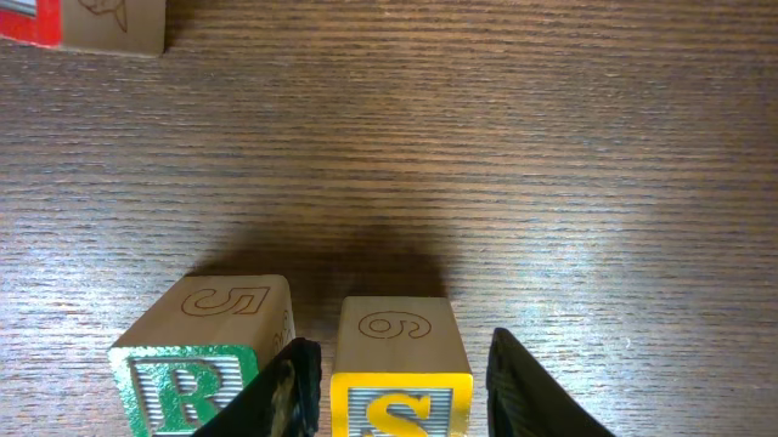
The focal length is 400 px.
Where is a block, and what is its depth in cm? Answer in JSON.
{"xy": [401, 387], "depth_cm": 8.2}
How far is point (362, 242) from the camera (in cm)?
10.4
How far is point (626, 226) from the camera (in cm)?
10.4
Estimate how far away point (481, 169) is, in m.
0.098
